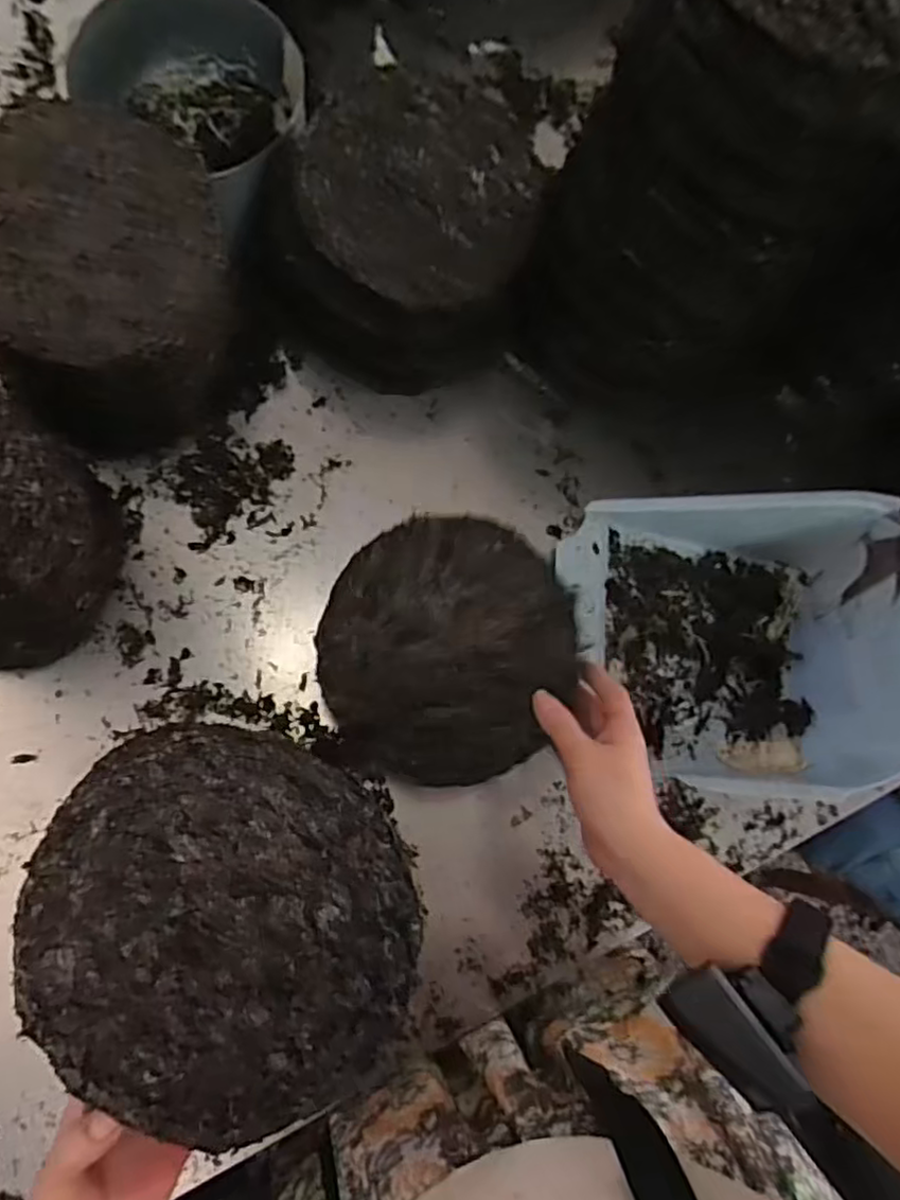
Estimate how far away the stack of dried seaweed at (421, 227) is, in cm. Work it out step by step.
Opposite edges: (404, 65), (404, 392)
Physical size ≈ 28.3 cm
Apparent size = 392 − 65 = 327 px
Focal length ≈ 710 px
Distance from the camera = focal length × physical size / apparent size = 710 × 28.3 / 327 = 61.4 cm
